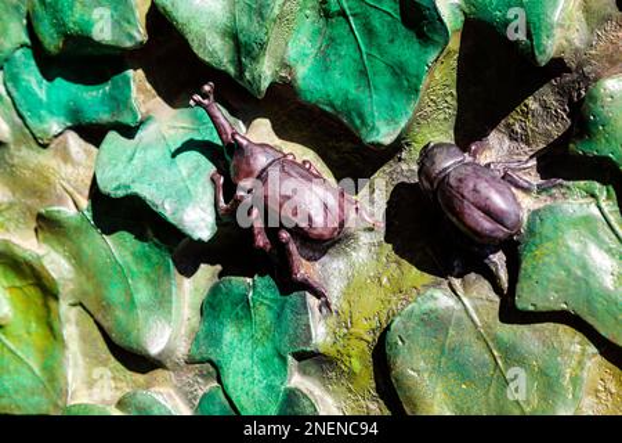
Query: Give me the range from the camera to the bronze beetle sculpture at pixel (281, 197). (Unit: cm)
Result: It's about 48.7 centimeters away.
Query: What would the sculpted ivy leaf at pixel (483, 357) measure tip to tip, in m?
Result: Around 0.075 meters, longest side.
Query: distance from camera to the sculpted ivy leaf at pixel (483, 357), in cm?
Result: The depth is 47.4 centimeters.
